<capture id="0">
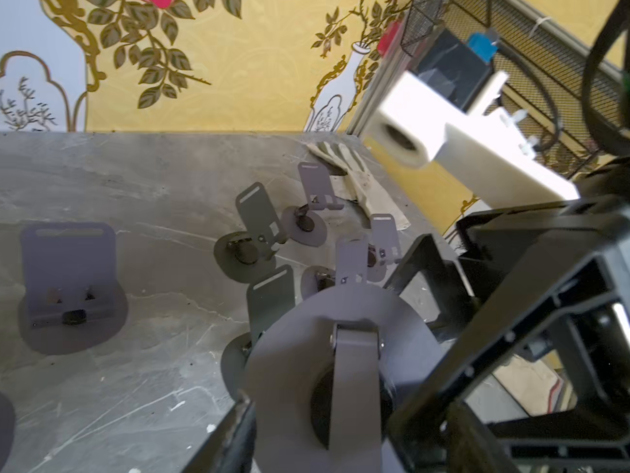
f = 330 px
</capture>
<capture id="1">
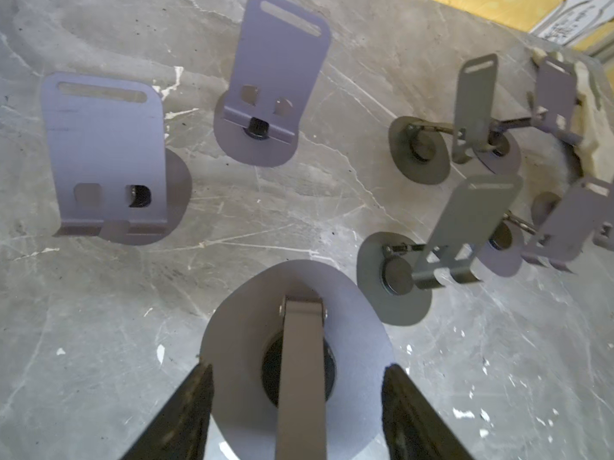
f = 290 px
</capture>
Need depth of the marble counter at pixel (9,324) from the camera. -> about 6.8 in
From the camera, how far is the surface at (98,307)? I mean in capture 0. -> about 12.2 in
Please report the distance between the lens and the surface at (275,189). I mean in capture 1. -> about 10.4 in
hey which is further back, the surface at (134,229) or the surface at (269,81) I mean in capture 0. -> the surface at (269,81)
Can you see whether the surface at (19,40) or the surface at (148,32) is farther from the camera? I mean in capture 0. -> the surface at (148,32)
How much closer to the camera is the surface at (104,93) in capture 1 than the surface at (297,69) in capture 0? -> 20.0 in
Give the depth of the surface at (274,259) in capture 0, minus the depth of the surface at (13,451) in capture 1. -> 12.8 in
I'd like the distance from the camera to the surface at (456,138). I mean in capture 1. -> about 10.9 in
